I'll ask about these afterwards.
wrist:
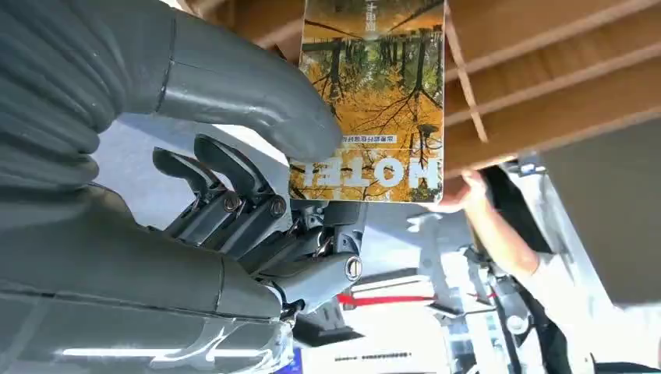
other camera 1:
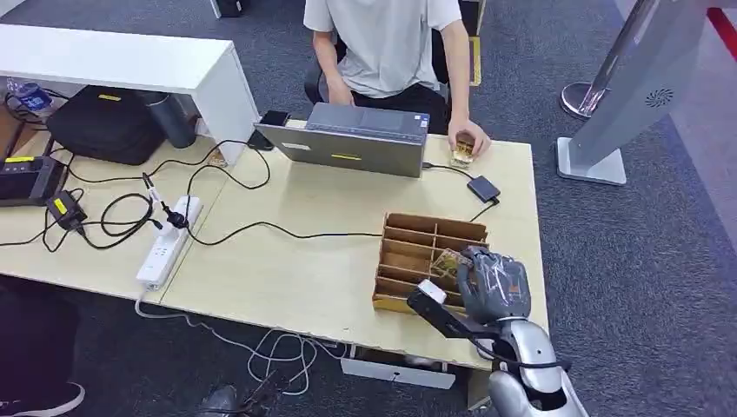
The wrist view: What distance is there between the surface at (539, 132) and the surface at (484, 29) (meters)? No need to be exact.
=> 0.07
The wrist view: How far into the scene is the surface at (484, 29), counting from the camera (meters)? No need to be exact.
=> 0.17
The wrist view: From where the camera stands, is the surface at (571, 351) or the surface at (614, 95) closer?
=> surface at (614, 95)
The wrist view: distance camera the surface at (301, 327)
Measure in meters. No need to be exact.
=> 1.30
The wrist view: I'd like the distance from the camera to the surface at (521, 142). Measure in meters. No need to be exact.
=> 0.20
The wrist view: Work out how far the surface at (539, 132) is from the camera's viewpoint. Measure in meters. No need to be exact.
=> 0.19
